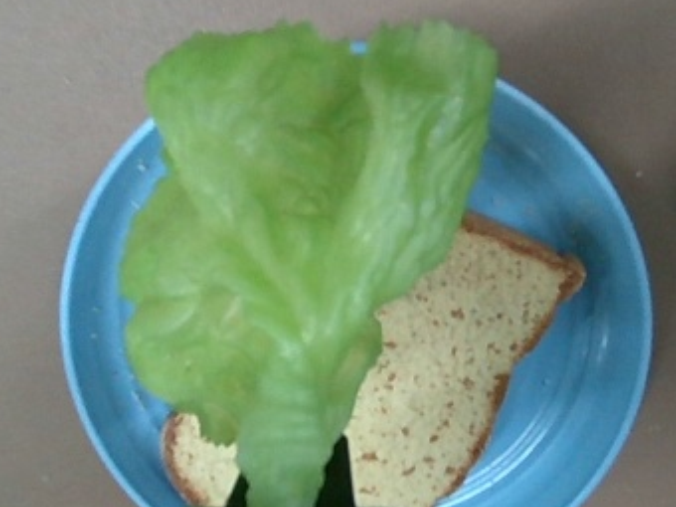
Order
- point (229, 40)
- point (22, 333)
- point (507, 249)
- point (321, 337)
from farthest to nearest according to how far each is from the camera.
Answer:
point (22, 333)
point (507, 249)
point (229, 40)
point (321, 337)

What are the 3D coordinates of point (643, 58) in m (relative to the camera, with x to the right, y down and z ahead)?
(0.104, -0.066, 0.255)

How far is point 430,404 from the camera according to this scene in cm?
25.9

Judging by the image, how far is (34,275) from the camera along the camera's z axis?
0.292 m

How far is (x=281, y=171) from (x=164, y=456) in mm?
166

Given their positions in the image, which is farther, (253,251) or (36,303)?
(36,303)

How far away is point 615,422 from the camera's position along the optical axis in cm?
26.3

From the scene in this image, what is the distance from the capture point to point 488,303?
0.831ft

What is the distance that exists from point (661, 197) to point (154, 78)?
184 millimetres

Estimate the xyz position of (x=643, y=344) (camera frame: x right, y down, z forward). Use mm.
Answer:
(101, 30, 254)

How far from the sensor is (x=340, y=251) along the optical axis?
145 millimetres

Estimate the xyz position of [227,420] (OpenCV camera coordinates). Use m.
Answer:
(-0.022, 0.034, 0.159)

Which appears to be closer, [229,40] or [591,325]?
[229,40]

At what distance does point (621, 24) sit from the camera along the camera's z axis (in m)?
0.253

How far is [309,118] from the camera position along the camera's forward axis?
160 millimetres

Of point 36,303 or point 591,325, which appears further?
point 36,303

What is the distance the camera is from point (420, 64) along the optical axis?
0.520 ft

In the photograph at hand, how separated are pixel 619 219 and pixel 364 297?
131 millimetres

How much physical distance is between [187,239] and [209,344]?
2.2 cm

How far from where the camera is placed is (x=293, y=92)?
0.163m

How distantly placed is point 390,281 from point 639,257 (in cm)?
12.9

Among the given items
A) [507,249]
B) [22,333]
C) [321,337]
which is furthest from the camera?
[22,333]

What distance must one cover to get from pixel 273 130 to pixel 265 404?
5.5cm
